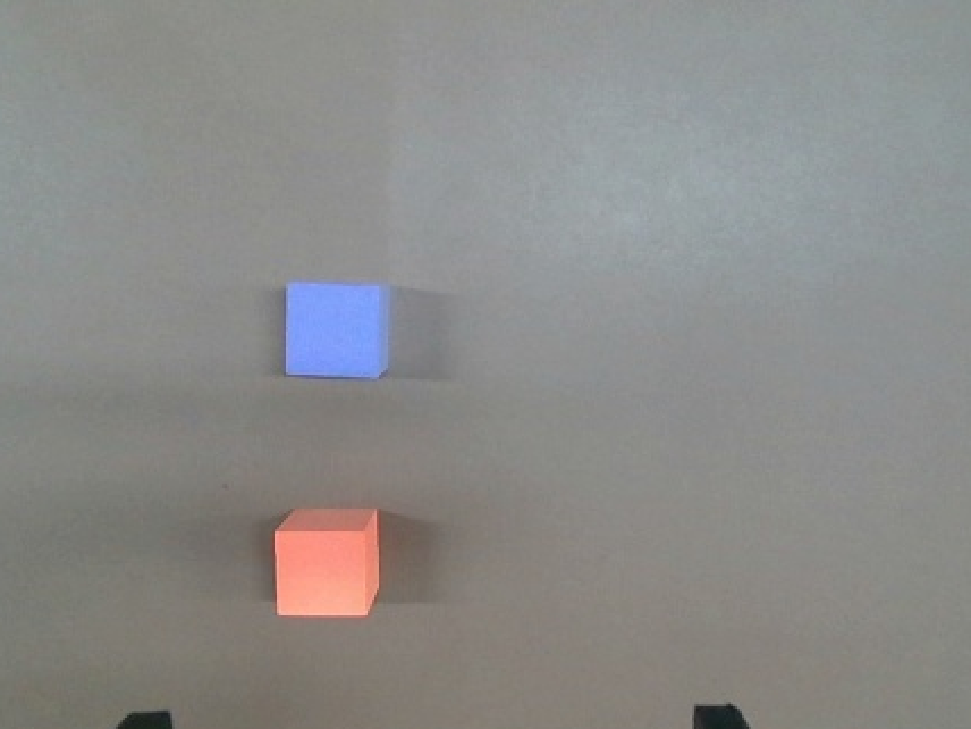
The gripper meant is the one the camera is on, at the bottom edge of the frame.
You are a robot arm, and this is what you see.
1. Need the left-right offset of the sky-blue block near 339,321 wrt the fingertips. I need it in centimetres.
Approximately 8.5 centimetres to the left.
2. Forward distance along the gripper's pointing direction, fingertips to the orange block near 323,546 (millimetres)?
That'd be 422 millimetres.
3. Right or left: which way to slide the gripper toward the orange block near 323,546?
Left, that's it.
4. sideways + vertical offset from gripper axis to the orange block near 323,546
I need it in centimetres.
It's 10.0 centimetres to the left and 8.6 centimetres down in the gripper's frame.
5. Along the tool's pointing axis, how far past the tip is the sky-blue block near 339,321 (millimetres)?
413 millimetres from the fingertips.
